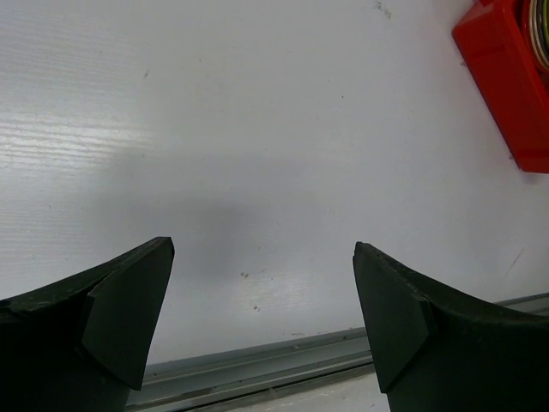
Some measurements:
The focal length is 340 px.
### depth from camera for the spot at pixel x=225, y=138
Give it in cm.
~32.5 centimeters

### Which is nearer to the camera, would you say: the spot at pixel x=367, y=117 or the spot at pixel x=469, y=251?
The spot at pixel x=367, y=117

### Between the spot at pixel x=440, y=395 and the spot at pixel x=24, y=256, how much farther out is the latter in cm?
~19.4 centimeters

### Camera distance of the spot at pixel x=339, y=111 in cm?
~37.4 centimeters

